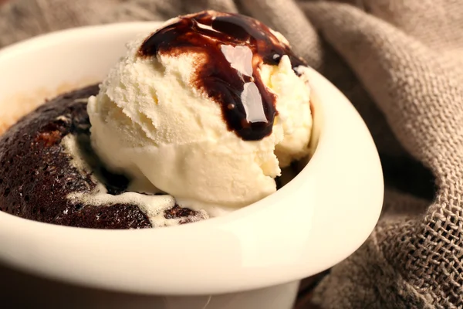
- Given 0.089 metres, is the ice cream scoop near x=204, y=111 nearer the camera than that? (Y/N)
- N
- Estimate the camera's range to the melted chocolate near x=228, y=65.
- 0.176 metres
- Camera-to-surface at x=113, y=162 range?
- 0.184 metres
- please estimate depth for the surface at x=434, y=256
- 0.184 metres
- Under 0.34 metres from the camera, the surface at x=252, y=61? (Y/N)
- Y
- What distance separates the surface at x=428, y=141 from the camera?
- 0.204 metres
